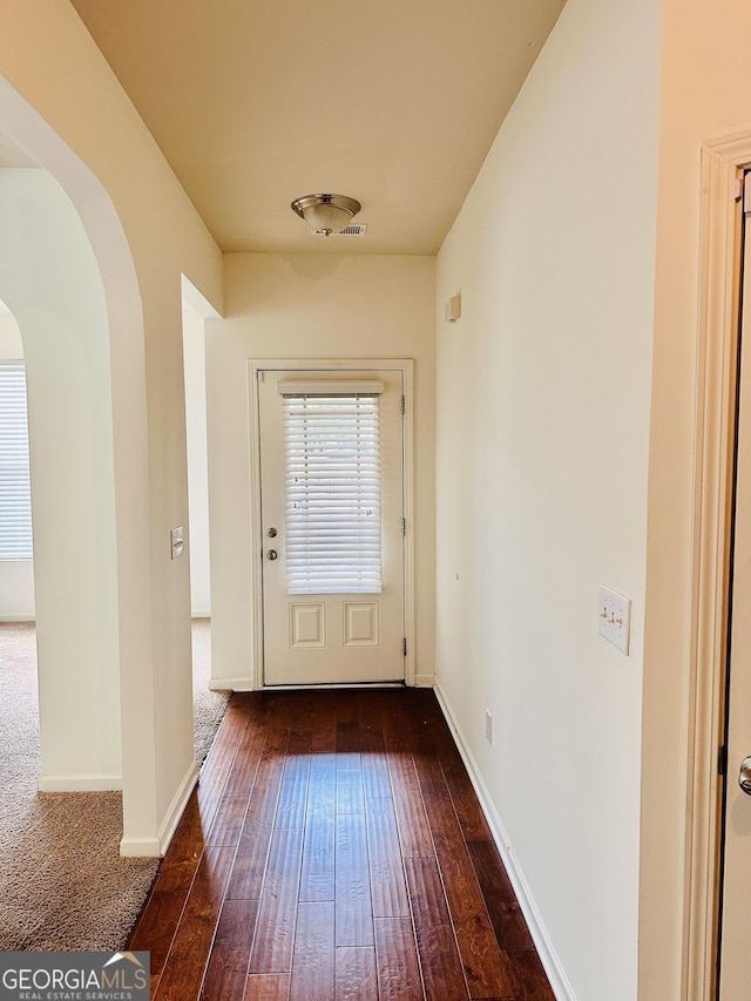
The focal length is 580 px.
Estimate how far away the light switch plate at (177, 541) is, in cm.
252.6
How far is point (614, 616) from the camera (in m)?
1.311
